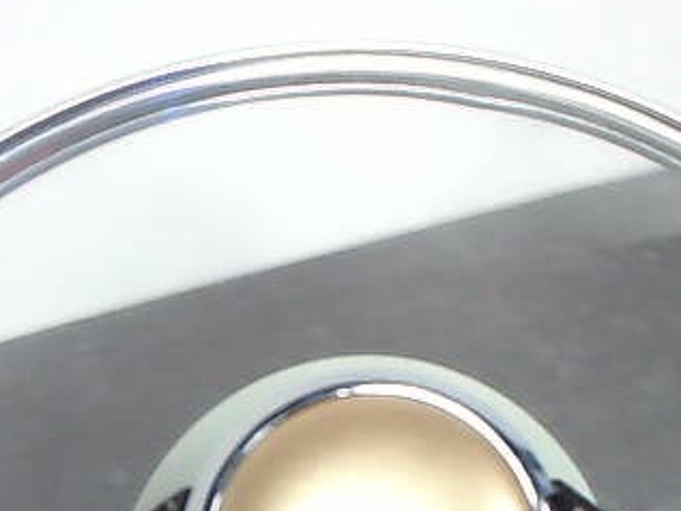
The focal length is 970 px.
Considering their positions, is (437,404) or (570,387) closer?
(437,404)

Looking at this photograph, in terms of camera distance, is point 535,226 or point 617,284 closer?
point 617,284

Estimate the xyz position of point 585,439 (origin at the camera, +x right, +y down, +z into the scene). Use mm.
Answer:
(162, 122, 635)

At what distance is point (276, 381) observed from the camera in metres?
0.109

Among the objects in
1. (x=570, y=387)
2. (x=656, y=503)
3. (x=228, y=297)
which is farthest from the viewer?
(x=228, y=297)

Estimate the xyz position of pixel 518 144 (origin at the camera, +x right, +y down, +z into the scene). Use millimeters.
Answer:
(155, -96, 852)

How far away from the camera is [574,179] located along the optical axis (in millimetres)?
883

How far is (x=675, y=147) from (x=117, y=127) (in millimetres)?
100

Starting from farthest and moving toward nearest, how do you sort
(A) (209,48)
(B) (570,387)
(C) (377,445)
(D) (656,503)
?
(A) (209,48), (B) (570,387), (D) (656,503), (C) (377,445)

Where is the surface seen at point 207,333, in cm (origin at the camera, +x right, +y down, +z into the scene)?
(-10.8, 6.4, 79.0)

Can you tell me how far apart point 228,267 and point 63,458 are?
21.7 centimetres

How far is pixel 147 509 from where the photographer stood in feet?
0.451

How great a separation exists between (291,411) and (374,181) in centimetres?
73.1

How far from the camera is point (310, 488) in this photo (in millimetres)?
98

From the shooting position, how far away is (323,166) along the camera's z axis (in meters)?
0.811

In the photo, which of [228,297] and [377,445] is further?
[228,297]

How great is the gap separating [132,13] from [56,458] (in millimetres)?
321

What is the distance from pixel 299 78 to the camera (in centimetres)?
18.2

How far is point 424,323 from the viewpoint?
0.761 m

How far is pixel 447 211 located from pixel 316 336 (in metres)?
0.180

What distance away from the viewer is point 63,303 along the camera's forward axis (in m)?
0.804

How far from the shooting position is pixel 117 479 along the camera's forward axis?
2.186 feet

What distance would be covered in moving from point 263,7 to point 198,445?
655 millimetres
